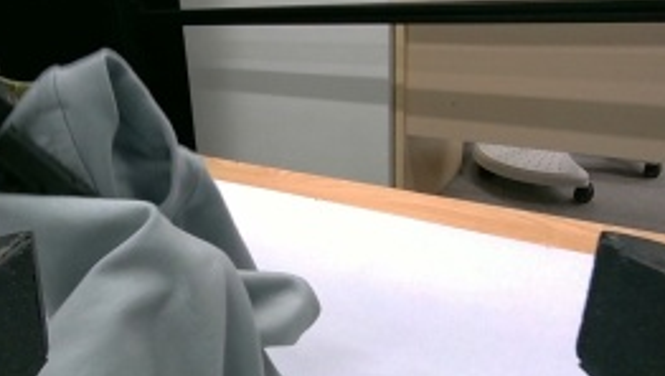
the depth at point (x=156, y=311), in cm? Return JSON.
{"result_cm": 17.8}
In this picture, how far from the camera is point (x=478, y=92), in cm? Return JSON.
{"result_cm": 145.1}
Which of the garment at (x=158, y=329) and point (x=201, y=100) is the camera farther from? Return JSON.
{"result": "point (x=201, y=100)"}
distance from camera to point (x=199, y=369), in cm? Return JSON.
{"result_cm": 18.5}
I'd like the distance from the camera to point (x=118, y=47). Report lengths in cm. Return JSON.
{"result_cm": 147.2}
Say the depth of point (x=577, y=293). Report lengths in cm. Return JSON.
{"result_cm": 36.8}
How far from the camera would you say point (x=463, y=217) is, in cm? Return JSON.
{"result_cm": 51.7}
